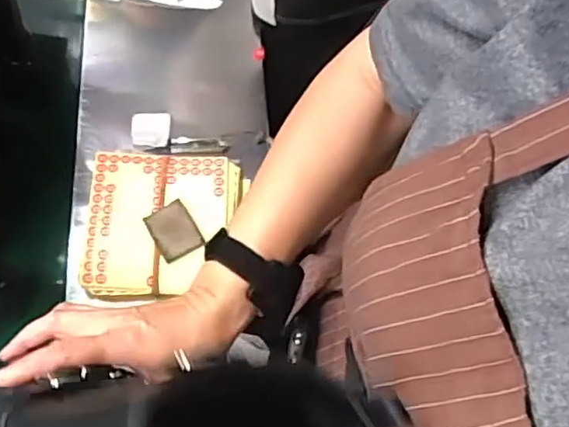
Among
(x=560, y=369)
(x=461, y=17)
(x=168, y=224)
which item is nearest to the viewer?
(x=560, y=369)

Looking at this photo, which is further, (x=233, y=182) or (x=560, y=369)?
(x=233, y=182)

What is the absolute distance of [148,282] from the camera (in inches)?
25.26

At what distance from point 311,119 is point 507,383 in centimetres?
25.8

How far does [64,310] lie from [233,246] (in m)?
0.128

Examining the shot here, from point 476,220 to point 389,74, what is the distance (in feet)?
0.601

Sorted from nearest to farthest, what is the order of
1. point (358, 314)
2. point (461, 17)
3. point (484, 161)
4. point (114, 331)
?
point (484, 161) < point (358, 314) < point (461, 17) < point (114, 331)

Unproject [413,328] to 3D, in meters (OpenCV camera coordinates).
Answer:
(0.052, 0.049, 0.267)

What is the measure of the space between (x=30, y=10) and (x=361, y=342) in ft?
4.712

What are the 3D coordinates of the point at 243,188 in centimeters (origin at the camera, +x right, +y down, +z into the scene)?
(-5.3, -3.0, 73.0)

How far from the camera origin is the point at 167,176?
70.0 centimetres

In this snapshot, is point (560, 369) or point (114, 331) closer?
point (560, 369)

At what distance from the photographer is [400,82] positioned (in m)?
0.403

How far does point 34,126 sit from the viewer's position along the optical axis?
2.849ft

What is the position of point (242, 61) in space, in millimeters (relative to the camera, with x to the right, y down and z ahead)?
(-73, -245, 976)

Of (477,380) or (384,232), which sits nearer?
(477,380)

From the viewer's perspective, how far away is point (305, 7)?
2.451 feet

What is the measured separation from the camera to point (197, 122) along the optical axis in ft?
3.245

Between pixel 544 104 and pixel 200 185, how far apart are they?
0.487 m

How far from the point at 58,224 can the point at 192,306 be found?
594 mm

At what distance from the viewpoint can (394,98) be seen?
0.410 metres

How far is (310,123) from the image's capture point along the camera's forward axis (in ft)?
1.489

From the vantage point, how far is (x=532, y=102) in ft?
0.845
